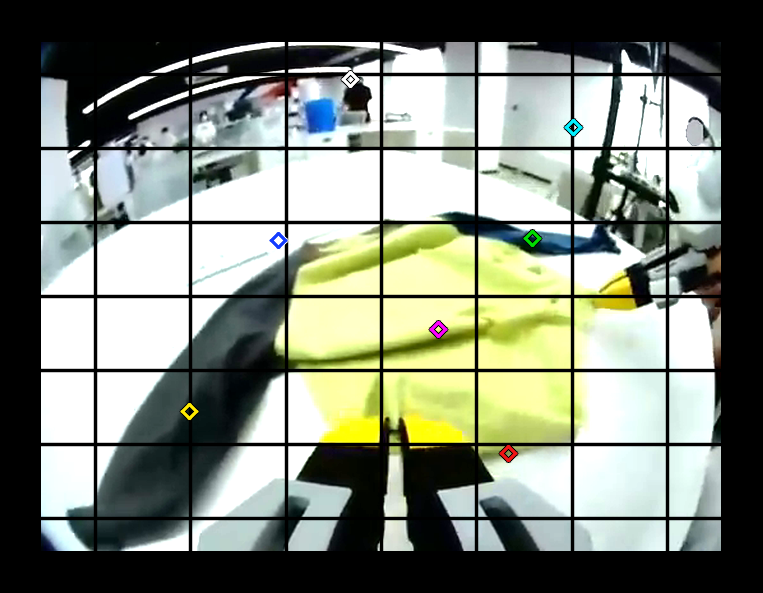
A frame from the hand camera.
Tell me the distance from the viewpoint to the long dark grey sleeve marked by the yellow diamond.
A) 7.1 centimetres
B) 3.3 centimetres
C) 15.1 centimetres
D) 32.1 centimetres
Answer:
C
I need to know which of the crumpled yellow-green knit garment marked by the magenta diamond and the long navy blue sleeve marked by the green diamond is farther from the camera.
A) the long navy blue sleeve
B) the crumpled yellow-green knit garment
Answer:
A
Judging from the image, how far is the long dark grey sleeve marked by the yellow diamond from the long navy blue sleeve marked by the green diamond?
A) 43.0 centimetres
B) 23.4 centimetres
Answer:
A
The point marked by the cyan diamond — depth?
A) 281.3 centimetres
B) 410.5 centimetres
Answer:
A
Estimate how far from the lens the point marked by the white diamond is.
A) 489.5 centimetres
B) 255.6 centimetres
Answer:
A
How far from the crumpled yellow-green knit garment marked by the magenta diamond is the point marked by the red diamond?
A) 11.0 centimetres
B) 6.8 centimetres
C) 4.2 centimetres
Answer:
A
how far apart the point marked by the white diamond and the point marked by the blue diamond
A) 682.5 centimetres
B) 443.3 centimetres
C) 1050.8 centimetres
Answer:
A
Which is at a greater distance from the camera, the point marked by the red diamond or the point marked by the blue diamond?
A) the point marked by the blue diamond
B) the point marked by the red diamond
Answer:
A
